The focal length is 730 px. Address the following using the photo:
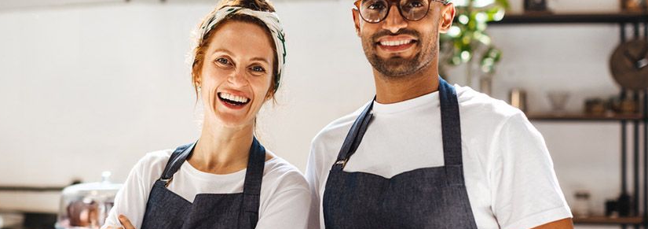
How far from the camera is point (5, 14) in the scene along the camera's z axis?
5.17m

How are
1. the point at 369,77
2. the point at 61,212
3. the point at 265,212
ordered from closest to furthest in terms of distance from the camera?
1. the point at 265,212
2. the point at 61,212
3. the point at 369,77

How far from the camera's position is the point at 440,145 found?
1814 mm

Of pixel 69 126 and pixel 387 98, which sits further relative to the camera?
pixel 69 126

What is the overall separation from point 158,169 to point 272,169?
0.33 metres

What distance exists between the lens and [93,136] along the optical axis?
4.93 meters

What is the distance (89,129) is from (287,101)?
156 cm

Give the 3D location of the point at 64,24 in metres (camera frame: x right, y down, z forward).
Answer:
(-1.78, -0.61, 5.03)

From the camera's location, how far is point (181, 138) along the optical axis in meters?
4.68

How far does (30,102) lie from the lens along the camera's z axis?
16.7ft

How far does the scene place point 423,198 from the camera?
1773 millimetres

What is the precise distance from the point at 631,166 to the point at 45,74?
4246 mm

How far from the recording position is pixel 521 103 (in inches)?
202

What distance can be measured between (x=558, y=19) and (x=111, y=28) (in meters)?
3.10

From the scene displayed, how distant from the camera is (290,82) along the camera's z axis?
444 centimetres

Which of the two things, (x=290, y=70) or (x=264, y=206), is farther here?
(x=290, y=70)

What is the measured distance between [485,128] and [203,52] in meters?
0.77

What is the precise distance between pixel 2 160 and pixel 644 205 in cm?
455

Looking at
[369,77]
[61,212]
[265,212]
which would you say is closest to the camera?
[265,212]

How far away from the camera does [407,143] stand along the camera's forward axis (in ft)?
6.10

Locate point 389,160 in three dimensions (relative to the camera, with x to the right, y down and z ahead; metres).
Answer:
(0.17, 0.12, 1.86)

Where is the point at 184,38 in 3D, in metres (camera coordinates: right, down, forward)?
(-0.89, -0.48, 4.73)

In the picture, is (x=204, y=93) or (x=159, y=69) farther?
(x=159, y=69)
